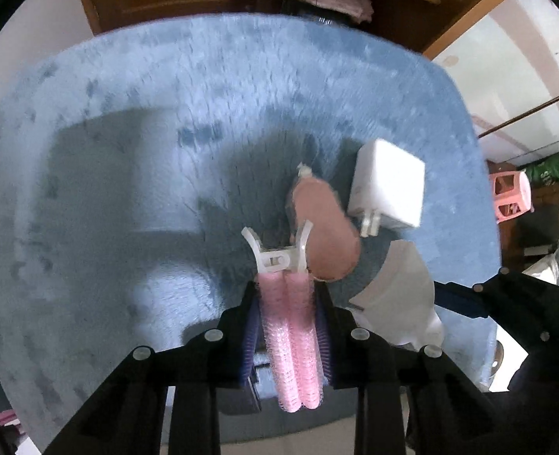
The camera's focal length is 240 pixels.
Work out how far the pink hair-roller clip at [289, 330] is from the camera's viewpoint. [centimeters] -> About 10.6 cm
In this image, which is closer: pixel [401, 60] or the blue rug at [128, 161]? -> The blue rug at [128, 161]
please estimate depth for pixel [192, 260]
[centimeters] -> About 15.3 cm
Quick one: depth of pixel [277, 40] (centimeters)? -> About 18.5 cm
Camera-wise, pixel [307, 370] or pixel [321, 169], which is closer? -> Pixel [307, 370]
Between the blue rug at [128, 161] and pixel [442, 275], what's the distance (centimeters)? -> About 29.3 cm
